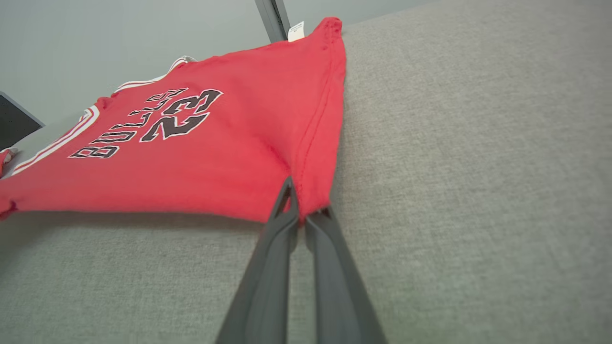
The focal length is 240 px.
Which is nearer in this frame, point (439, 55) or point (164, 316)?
point (164, 316)

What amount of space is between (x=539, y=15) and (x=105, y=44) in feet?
3.015

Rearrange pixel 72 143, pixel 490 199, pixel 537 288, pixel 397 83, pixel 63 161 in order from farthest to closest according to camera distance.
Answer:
pixel 72 143 > pixel 63 161 > pixel 397 83 > pixel 490 199 > pixel 537 288

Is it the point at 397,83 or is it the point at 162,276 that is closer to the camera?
the point at 162,276

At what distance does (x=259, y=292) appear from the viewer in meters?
0.061

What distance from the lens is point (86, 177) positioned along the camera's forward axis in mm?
212

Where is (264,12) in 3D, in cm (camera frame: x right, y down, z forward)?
(-9.8, -39.1, 57.4)

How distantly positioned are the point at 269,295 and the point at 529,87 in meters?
0.217

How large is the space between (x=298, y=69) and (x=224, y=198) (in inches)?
5.91

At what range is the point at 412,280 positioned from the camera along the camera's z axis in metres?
0.109

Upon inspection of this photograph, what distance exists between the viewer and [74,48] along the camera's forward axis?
2.100 ft

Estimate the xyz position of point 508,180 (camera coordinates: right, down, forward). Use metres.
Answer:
(0.112, 0.006, 0.123)

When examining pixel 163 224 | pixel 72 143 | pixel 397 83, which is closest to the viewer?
pixel 163 224

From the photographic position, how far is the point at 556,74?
0.519 feet

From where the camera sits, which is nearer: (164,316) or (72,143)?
(164,316)

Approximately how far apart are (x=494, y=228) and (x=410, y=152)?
61mm

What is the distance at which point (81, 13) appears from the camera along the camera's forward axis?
0.571 meters

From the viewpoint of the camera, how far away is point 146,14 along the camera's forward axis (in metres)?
0.574

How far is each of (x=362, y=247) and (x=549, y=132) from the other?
5.26 inches

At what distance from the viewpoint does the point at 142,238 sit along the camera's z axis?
166 mm

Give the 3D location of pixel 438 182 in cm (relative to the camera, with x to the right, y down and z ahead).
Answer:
(7.8, 0.8, 13.2)

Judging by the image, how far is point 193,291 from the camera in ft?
0.437

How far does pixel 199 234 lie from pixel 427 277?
0.444 ft
